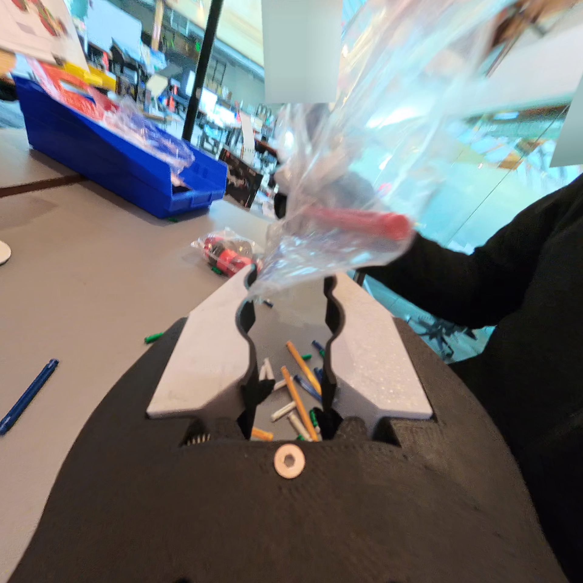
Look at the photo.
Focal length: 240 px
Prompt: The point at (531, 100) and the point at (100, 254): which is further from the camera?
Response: the point at (531, 100)

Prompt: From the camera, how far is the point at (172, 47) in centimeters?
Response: 486.6 centimetres

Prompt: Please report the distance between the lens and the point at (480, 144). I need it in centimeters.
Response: 309.2 centimetres

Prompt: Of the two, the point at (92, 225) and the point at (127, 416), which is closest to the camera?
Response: the point at (127, 416)

